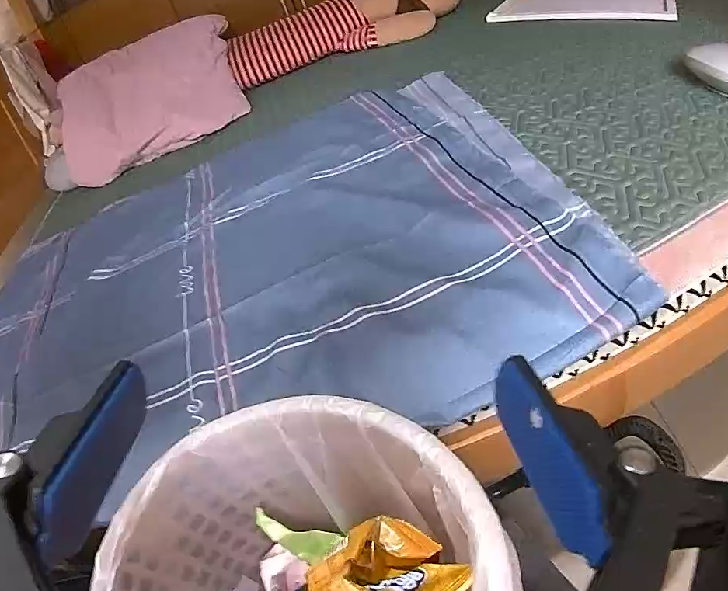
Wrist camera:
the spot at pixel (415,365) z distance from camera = 415 mm
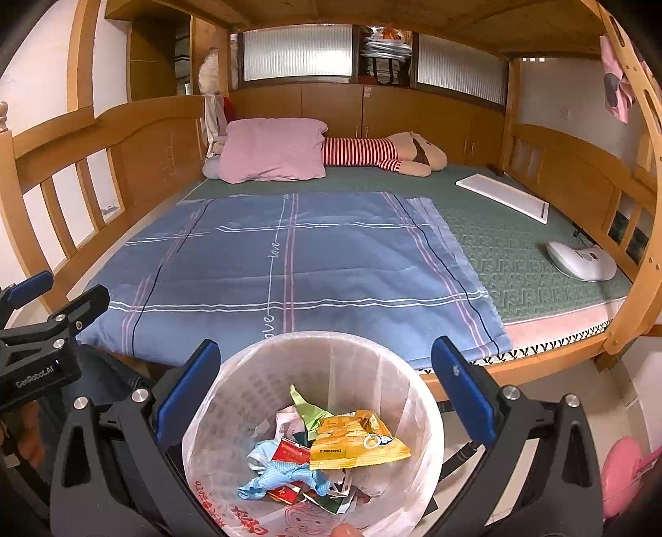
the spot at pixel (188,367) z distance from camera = 85 mm
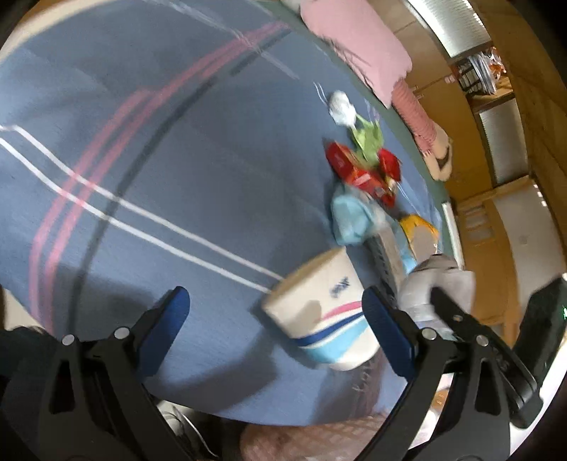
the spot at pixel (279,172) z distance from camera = 198 mm
